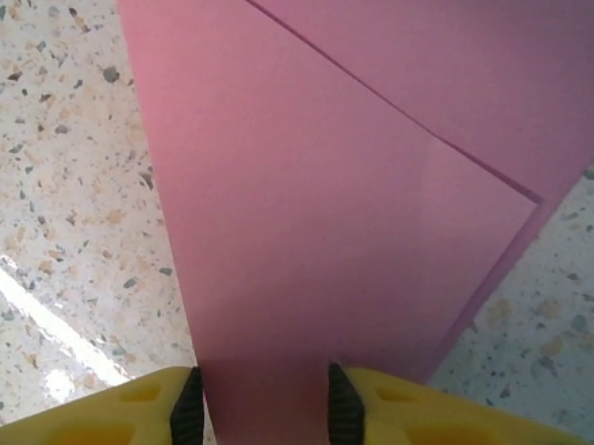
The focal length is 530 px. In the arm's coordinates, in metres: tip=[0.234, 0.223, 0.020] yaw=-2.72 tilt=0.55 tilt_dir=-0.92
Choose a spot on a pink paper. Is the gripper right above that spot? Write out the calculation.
Pink paper: at (366, 138)
Where the gripper would land: (275, 377)
Offset right in the image: about 0.019 m
Offset up in the image: about 0.046 m
Image right, in the arm's axes = (cos(yaw), sin(yaw)) = (cos(-2.72), sin(-2.72)) = (-0.912, -0.409)
Image up, in the arm's axes = (-sin(yaw), cos(yaw)) = (0.409, -0.912)
Move = offset right * image right + offset up * image up = 0.019 * (-0.912, -0.409) + 0.046 * (0.409, -0.912) = (0.001, -0.050) m
Target = tip + move = (0.234, 0.223) + (0.001, -0.050) = (0.235, 0.173) m
Distance to move = sqrt(0.001^2 + (-0.050)^2) = 0.050 m
Lined up (within 0.02 m)? 0.050 >= 0.02, so no
